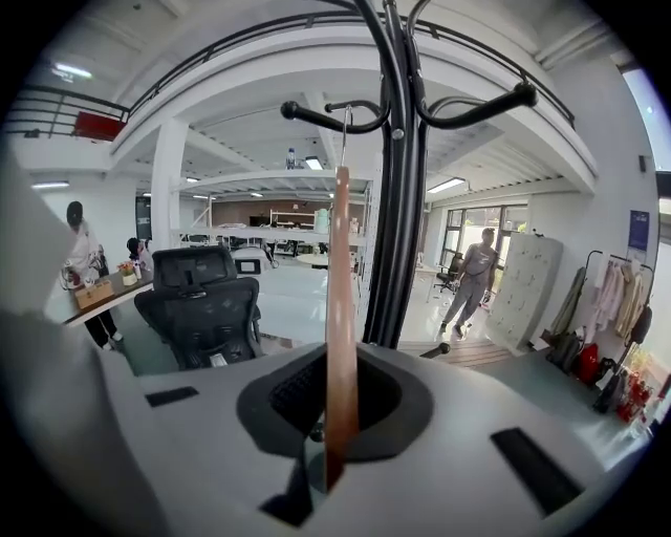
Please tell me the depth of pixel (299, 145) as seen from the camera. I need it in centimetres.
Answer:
around 237.2 cm
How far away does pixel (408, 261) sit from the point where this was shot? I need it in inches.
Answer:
around 6.8 in
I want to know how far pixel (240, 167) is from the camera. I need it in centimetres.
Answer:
around 304.4 cm
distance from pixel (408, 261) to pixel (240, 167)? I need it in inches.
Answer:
around 171.5 in
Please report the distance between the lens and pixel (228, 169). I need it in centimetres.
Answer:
around 309.0 cm
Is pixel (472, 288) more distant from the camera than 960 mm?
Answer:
yes
